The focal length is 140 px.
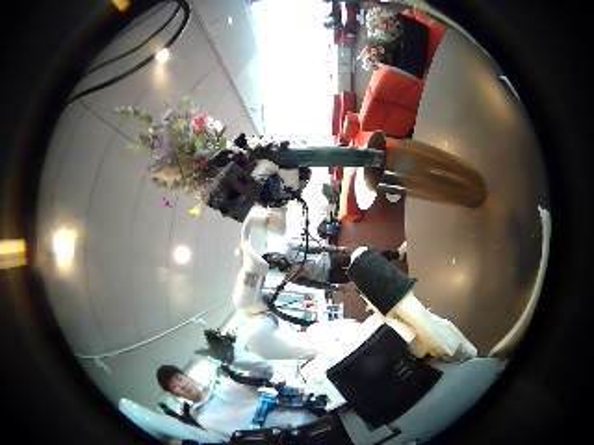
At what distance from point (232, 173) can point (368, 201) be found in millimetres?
1682

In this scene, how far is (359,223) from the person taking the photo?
3127 mm

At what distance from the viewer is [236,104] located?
2.374 meters

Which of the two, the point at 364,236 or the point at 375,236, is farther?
the point at 364,236

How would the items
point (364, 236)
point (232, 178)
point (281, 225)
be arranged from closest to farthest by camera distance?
point (232, 178), point (281, 225), point (364, 236)

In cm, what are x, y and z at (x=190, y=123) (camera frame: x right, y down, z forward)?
(-21.6, -20.2, 21.3)

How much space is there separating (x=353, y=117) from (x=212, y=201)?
8.055 ft

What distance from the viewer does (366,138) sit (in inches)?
63.13

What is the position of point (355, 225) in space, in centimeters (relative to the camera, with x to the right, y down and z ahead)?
(158.6, 15.3, 337.2)

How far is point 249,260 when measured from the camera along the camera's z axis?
40.2cm

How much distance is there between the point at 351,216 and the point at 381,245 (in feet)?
3.400

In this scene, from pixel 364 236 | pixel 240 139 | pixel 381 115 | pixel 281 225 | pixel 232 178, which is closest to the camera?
pixel 232 178

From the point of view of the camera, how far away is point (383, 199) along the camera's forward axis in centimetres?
204.7

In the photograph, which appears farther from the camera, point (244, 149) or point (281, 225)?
point (281, 225)

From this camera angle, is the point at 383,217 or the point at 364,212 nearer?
the point at 383,217

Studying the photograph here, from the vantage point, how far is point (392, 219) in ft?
5.675

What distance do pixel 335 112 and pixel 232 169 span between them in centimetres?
477.6

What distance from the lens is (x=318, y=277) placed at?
1520mm

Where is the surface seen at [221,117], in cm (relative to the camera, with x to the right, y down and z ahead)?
(-133.8, -191.9, 209.2)

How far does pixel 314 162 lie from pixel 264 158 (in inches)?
3.62

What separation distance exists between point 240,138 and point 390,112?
1.597 metres

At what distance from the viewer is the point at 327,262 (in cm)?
152.5

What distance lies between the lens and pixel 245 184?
21.2 centimetres
